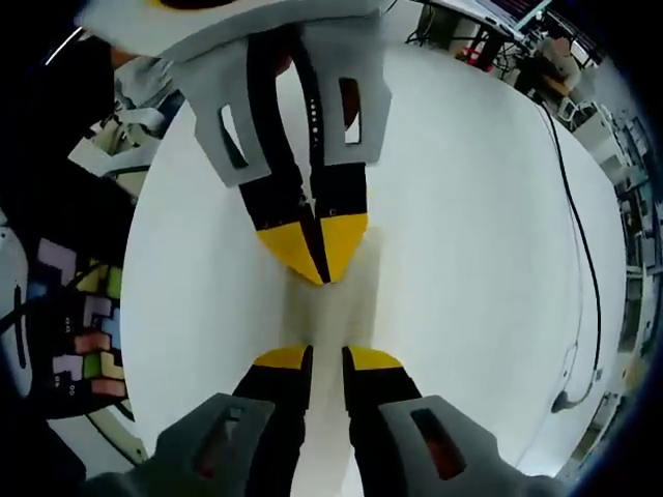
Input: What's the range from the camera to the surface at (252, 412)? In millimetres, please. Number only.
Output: 50
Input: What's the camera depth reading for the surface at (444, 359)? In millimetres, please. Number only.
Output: 142
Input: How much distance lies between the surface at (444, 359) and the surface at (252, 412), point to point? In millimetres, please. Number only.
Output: 155
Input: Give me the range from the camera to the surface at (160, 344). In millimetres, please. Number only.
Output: 147
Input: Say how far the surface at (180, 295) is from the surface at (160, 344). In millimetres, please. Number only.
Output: 60
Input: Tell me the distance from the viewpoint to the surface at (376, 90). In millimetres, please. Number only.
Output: 62
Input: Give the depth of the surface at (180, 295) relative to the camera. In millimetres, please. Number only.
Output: 155
